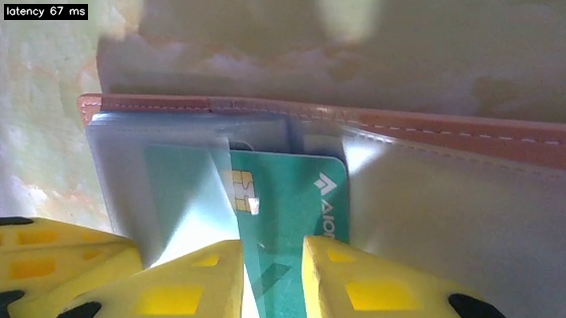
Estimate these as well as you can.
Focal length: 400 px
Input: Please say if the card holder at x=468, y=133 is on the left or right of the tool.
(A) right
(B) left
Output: A
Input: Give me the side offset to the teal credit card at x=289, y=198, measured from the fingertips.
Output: Right by 0.004 m.
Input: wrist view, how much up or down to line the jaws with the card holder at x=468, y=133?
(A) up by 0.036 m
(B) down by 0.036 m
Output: A
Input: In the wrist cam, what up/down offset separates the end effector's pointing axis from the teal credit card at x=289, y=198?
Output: Up by 0.013 m.
